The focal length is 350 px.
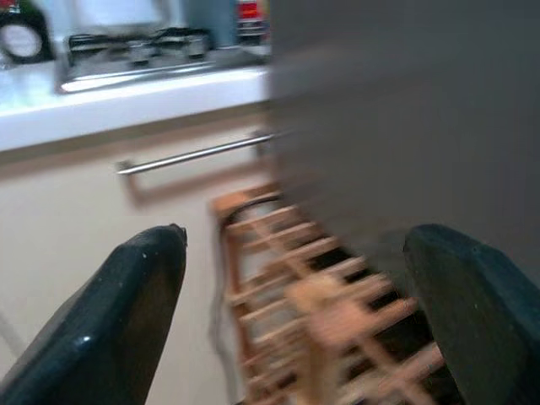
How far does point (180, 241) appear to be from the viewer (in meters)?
0.093

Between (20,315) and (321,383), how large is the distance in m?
0.387

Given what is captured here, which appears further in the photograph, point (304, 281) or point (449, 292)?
point (304, 281)

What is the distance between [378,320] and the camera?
30.2 cm

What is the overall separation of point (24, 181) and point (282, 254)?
11.59 inches

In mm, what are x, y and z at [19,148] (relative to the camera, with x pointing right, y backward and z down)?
(-265, -358, -58)

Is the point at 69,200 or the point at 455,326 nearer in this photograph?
the point at 455,326

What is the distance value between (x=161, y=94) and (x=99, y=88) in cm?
6.9

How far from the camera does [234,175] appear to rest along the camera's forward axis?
0.503 meters

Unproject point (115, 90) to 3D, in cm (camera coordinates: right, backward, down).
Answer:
(-17.8, -38.5, -12.7)

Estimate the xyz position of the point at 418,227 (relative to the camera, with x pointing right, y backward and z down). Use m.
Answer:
(0.040, -0.094, 0.007)

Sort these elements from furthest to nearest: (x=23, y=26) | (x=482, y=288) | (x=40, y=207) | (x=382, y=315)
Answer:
(x=23, y=26) > (x=40, y=207) > (x=382, y=315) > (x=482, y=288)

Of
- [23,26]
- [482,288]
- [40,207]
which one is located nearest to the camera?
[482,288]

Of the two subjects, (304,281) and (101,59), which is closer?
(304,281)

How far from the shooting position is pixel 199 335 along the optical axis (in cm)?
63.3

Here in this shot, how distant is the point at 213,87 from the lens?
0.424m

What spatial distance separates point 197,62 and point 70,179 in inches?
8.48

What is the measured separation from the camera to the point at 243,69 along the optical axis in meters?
0.449

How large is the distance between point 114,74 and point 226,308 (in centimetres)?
42.3

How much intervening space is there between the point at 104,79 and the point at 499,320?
0.454 m

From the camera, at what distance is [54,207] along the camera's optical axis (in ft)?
1.319

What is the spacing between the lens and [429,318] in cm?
9.1

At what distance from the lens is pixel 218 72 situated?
44.1cm
